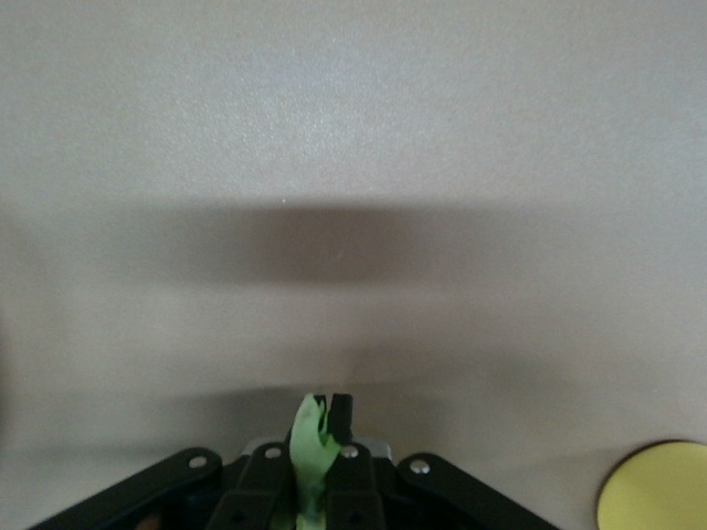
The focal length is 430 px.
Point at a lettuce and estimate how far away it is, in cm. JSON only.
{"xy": [308, 446], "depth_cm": 12.2}
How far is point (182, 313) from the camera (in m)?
0.159
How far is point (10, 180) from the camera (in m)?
0.149
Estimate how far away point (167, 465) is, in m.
0.111
